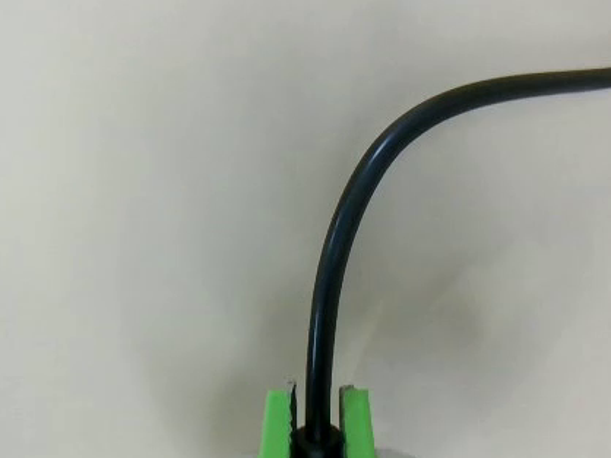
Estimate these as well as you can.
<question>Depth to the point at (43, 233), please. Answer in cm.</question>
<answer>roughly 19 cm</answer>
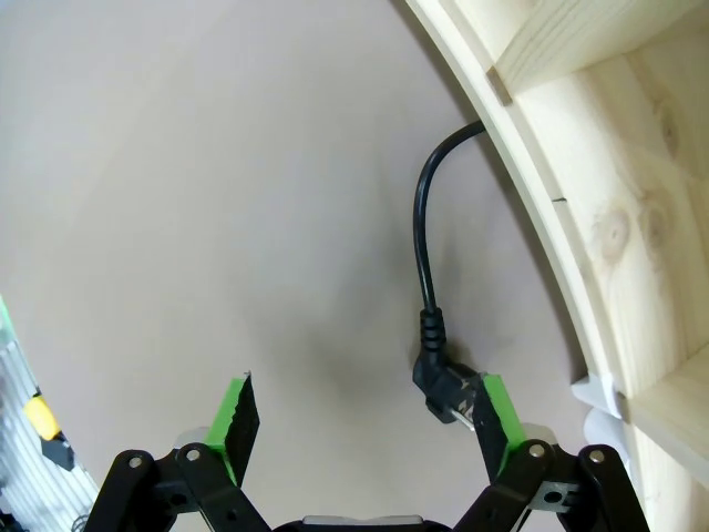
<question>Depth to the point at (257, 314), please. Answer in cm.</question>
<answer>roughly 25 cm</answer>
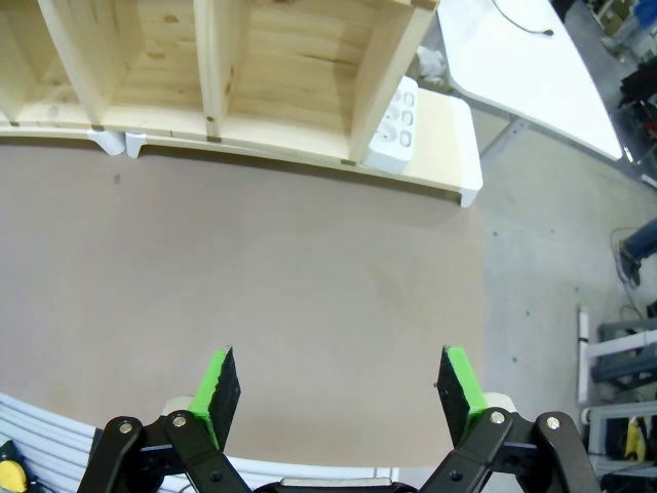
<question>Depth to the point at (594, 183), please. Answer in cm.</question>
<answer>roughly 207 cm</answer>
